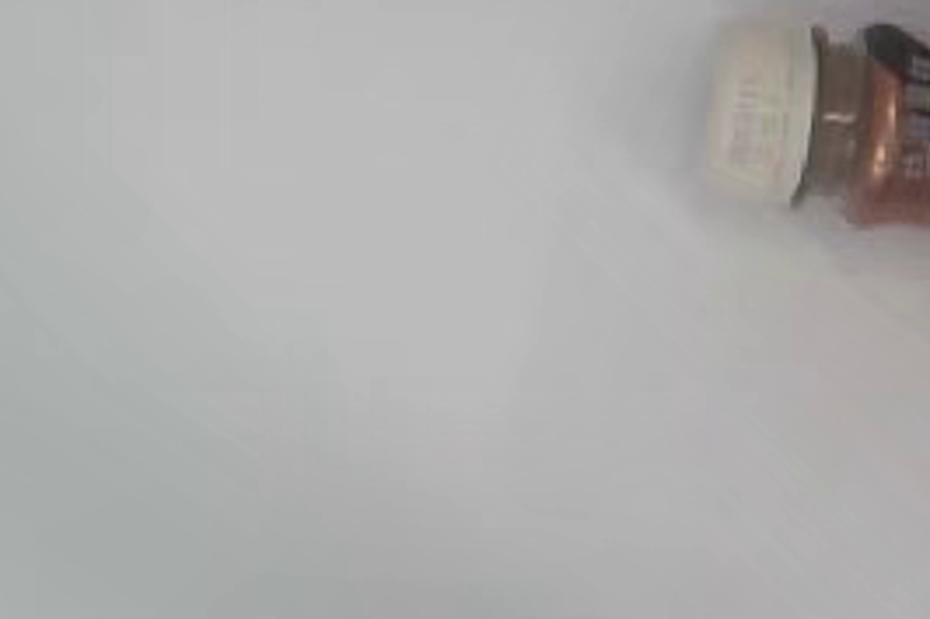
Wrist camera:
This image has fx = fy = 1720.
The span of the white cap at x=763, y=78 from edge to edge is 1.8 centimetres.
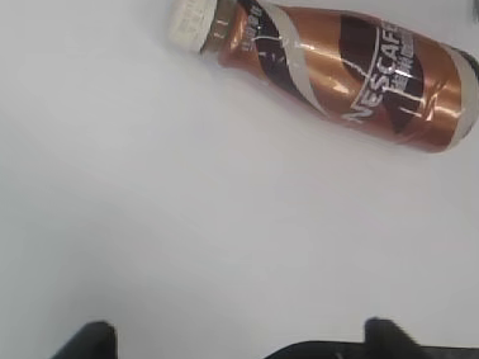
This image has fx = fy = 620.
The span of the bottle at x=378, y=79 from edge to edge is 4.9 centimetres.
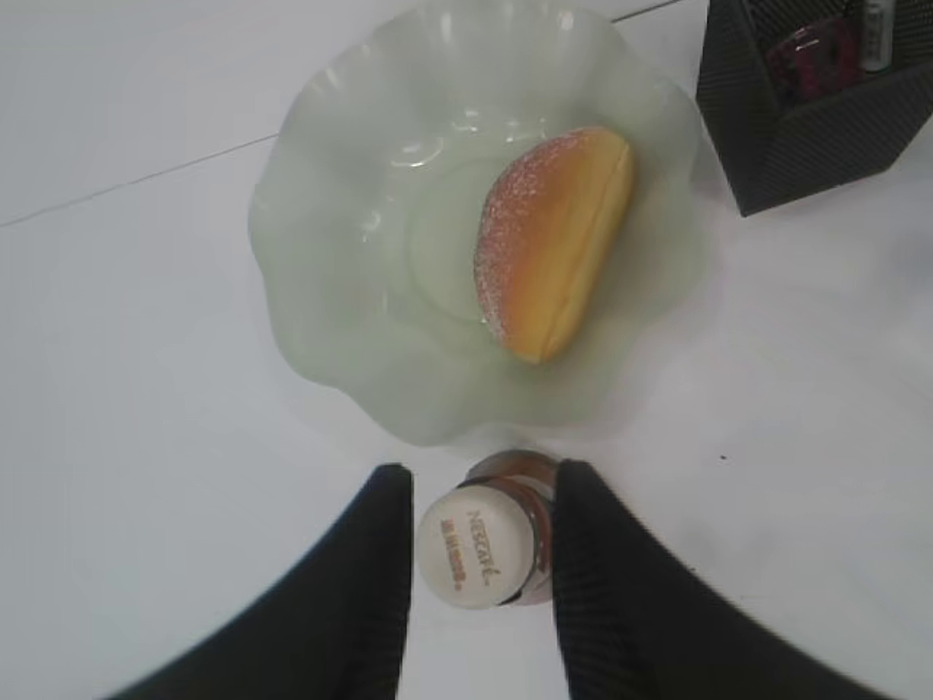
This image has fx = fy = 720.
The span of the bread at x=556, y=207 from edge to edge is 5.9 centimetres.
